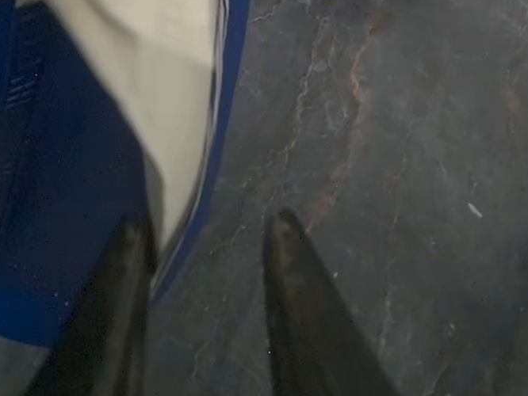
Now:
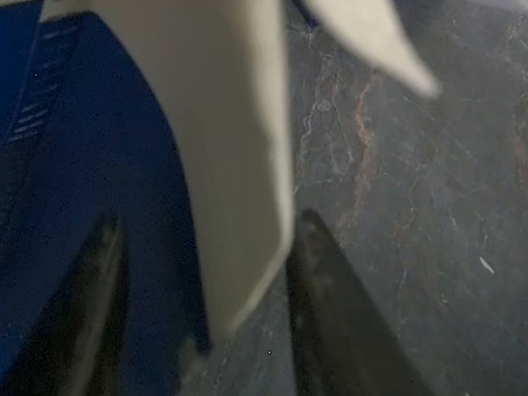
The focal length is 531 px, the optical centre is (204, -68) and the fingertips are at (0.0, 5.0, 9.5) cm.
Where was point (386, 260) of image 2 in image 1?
[377, 208]
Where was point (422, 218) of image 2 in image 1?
[414, 169]
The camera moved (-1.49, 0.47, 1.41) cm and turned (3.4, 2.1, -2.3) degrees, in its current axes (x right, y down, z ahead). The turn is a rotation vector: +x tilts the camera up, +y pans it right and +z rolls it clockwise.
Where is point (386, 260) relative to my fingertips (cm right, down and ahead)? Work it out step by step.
In image 1: (377, 208)
Lens distortion: small
Without the rotation = (377, 208) rotated by (-3.4, -2.1, 2.3) degrees = (349, 253)
Shift in x = 349 - 386 = -37 px
Pixels from centre = 349 - 204 = 145 px
Depth = (focal length * move right - pixels from centre * move ahead) / shift = (531 * (-1.49) - 145 * 1.41) / (-37) = (-791.19 - 204.45) / (-37) = -995.64 / (-37) = 26.9 cm
Right of the camera ≈ 9.2 cm
Down from the camera ≈ 15.6 cm
Offset = (right, down, depth) - fingertips = (9.2, 15.6, 26.9) - (0.0, 5.0, 9.5) = (9.2, 10.6, 17.4) cm
Between the fingers? no
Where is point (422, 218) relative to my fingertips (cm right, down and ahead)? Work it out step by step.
In image 1: (414, 169)
Lens distortion: small
Without the rotation = (414, 169) rotated by (-3.4, -2.1, 2.3) degrees = (387, 212)
Shift in x = 387 - 422 = -35 px
Pixels from centre = 387 - 204 = 183 px
Depth = (focal length * move right - pixels from centre * move ahead) / shift = (531 * (-1.49) - 183 * 1.41) / (-35) = (-791.19 - 258.03) / (-35) = -1049.22 / (-35) = 30.0 cm
Right of the camera ≈ 12.4 cm
Down from the camera ≈ 15.2 cm
Offset = (right, down, depth) - fingertips = (12.4, 15.2, 30.0) - (0.0, 5.0, 9.5) = (12.4, 10.2, 20.5) cm
Between the fingers? no
